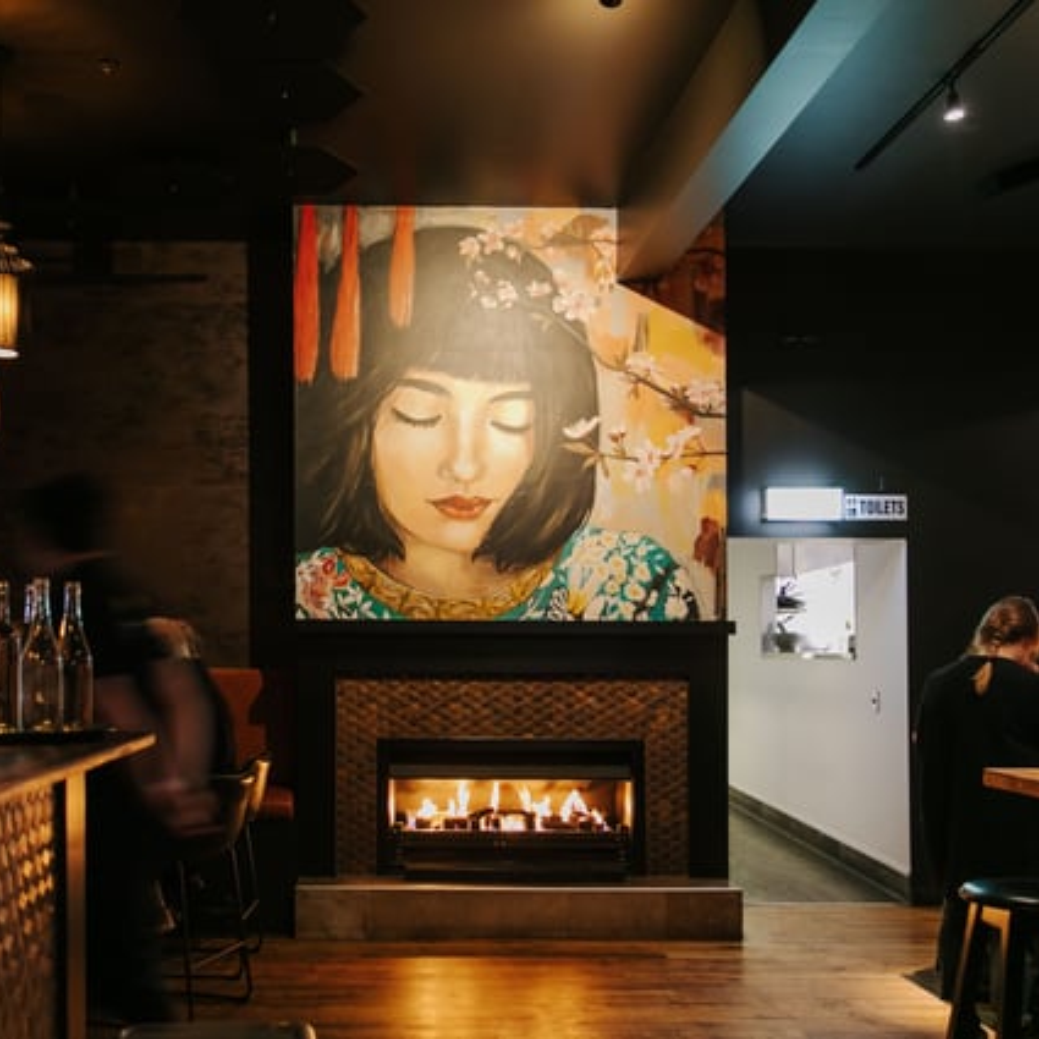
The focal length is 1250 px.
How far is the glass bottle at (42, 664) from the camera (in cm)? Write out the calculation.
Edges: (39, 578), (39, 732)
Actual size ≈ 30.7 cm
Size in the image = 732 − 578 = 154 px
Distance from the camera = focal length × actual size / size in the image = 1250 × 30.7 / 154 = 249.2 cm
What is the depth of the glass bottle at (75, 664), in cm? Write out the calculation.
Edges: (72, 580), (79, 730)
Actual size ≈ 31.0 cm
Size in the image = √((79 − 72)² + (730 − 580)²) = 150 px
Distance from the camera = focal length × actual size / size in the image = 1250 × 31.0 / 150 = 258.3 cm
